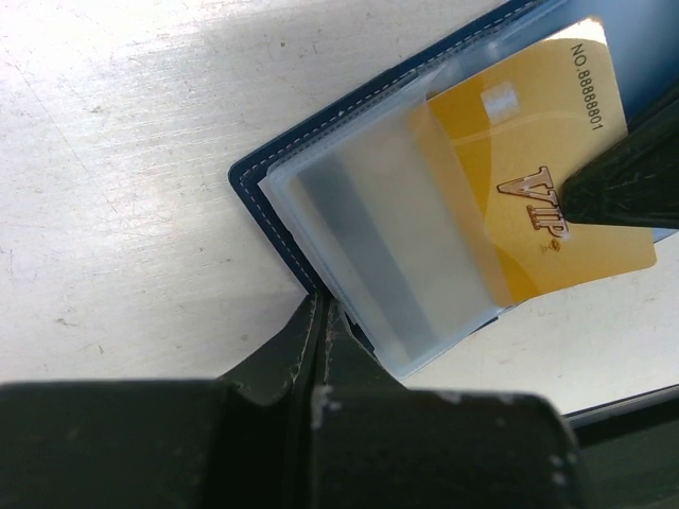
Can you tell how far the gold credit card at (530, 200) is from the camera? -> roughly 131 mm
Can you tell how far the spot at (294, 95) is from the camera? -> roughly 119 mm
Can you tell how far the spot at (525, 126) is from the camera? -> roughly 120 mm
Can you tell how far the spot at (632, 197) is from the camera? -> roughly 116 mm
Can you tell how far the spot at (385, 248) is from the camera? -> roughly 137 mm
